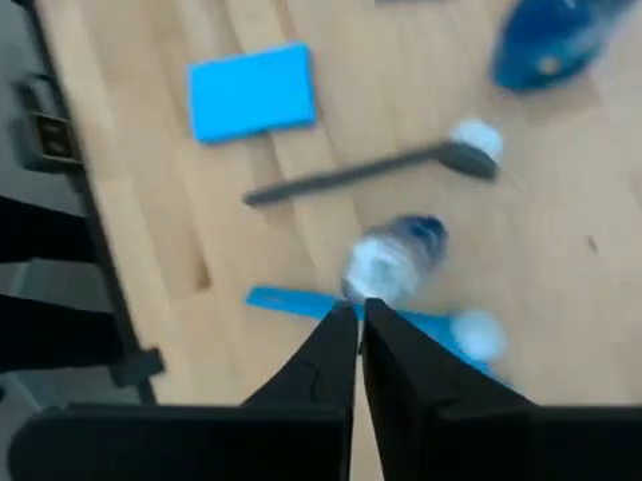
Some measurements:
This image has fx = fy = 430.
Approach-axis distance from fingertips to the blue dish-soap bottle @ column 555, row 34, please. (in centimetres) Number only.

14.8

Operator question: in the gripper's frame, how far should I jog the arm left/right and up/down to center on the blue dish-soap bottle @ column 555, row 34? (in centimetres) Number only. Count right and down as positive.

11.4, -7.9

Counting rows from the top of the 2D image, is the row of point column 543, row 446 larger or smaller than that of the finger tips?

larger

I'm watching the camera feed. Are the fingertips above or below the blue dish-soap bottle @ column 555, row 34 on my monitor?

below

